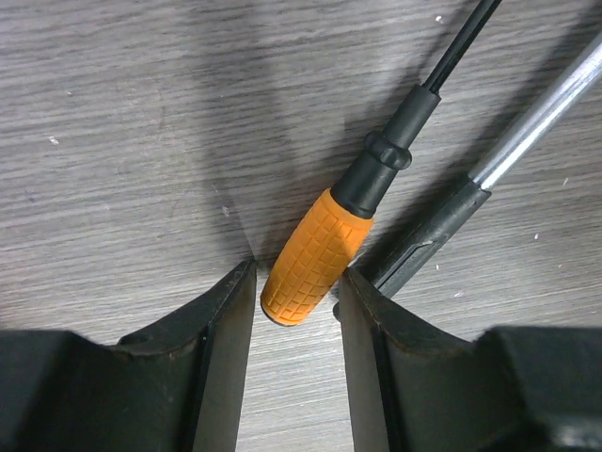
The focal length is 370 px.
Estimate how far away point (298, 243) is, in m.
0.125
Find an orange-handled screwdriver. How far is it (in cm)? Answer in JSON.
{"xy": [326, 239], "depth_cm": 12.0}
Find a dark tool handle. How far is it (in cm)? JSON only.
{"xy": [417, 245], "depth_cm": 13.6}
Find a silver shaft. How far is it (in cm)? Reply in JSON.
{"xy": [584, 72], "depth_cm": 10.1}
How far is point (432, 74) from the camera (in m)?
0.101
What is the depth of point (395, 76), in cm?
10.6
